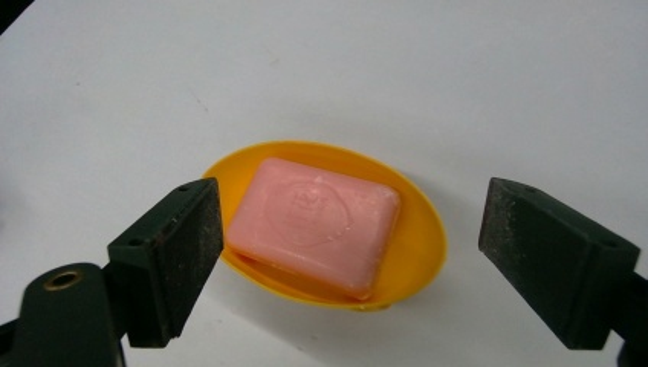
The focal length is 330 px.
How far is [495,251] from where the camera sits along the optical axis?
9.3 centimetres

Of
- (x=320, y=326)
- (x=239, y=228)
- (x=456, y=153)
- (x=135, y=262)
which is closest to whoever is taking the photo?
(x=135, y=262)

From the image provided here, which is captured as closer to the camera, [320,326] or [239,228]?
[239,228]

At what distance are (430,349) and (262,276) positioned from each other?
0.097 m

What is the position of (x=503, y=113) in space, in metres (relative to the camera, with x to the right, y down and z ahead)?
(0.122, -0.047, 0.222)

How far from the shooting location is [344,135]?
0.240 m

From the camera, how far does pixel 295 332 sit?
0.189 meters

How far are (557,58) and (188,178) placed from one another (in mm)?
281

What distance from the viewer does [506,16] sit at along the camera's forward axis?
0.258 metres

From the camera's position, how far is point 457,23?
0.866ft

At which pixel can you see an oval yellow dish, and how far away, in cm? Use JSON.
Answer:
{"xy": [416, 253], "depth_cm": 15.3}

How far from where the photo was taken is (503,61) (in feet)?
0.786

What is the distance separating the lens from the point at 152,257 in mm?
66

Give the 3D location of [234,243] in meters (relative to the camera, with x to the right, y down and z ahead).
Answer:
(-0.043, 0.029, 0.162)

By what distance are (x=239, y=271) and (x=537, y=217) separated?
0.395 feet

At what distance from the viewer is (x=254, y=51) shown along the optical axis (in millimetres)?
297

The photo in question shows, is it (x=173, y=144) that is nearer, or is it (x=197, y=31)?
(x=173, y=144)

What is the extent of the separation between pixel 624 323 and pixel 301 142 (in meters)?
0.141
